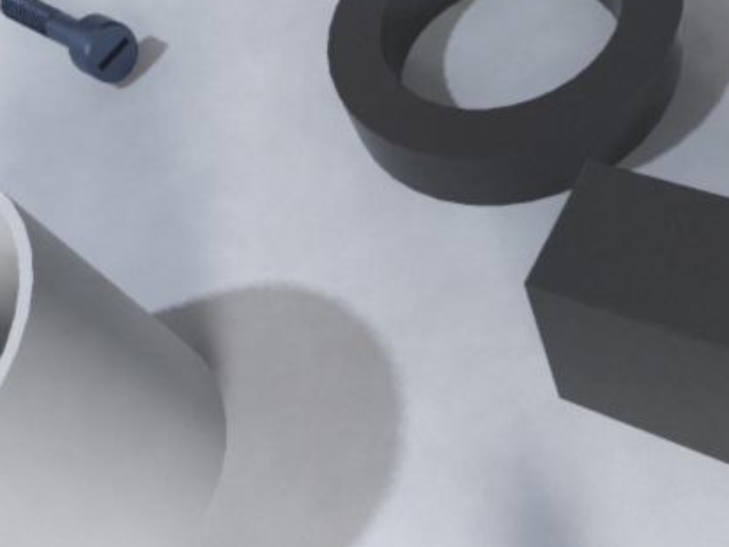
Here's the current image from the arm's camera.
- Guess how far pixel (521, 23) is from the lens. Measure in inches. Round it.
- About 11 in
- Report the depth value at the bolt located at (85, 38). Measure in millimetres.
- About 322 mm
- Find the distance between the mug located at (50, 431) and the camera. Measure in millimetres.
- About 182 mm
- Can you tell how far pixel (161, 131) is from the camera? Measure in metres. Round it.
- About 0.32 m
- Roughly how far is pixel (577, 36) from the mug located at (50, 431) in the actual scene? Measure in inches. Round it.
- About 8 in
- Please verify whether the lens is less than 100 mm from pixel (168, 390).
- No
